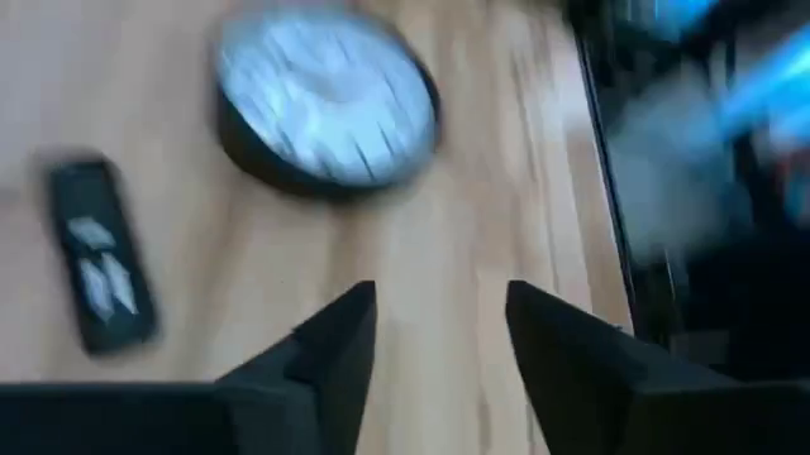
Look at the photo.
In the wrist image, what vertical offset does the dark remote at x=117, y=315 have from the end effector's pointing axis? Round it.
Offset is 9 centimetres down.
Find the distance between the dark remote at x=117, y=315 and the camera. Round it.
Roughly 27 centimetres from the viewpoint.
